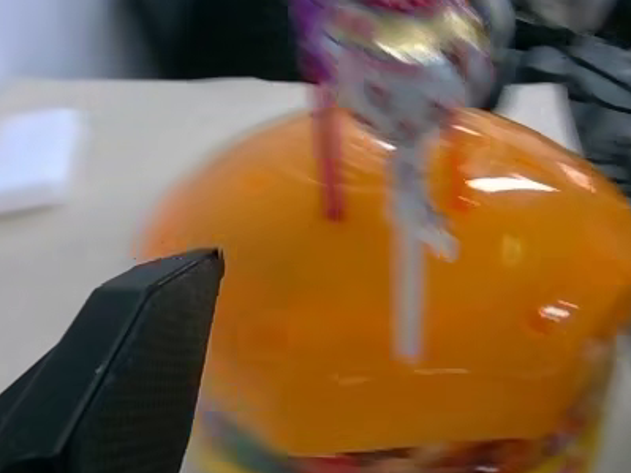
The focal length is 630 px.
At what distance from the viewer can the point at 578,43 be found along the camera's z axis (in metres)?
0.432

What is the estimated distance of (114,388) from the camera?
2.61 inches

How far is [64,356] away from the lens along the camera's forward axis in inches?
2.69

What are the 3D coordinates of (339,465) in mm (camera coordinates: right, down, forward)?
(5, 50, 135)

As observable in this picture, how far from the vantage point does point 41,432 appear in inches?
2.40

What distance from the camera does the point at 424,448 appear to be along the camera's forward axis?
0.421 ft

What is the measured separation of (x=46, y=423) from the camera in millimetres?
62

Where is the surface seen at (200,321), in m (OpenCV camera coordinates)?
(-0.017, 0.013, 0.094)

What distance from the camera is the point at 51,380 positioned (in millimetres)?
66

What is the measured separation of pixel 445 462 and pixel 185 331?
0.073 meters

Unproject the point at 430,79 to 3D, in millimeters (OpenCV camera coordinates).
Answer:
(18, -25, 97)

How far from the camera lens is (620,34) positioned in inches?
15.79

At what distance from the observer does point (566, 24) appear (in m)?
0.414
